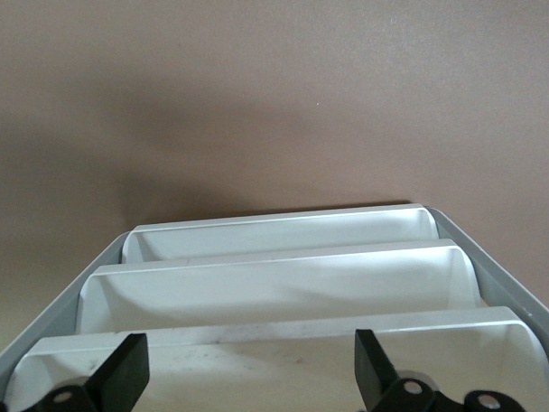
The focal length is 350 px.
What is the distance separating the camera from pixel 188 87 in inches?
10.72

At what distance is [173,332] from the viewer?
0.587ft

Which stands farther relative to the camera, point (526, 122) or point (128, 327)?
point (526, 122)

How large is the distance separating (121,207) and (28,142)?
90 millimetres

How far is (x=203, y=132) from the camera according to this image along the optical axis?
0.286 meters

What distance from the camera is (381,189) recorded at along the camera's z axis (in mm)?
302

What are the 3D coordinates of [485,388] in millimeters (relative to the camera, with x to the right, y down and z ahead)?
(106, 91, 174)

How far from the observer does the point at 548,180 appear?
0.296 m

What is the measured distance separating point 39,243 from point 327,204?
27.1 centimetres

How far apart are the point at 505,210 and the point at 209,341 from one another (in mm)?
280

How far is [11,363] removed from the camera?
0.579ft

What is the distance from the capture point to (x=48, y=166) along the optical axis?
0.979 ft

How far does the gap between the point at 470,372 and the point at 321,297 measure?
3.89 inches

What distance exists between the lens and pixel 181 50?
10.31 inches

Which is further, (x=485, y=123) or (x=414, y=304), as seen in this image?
(x=485, y=123)

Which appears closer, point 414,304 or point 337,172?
point 414,304

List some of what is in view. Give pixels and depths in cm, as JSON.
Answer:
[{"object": "drawer", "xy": [282, 288], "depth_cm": 24.3}]

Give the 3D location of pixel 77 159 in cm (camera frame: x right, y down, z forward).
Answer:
(-16.8, -4.0, 29.6)
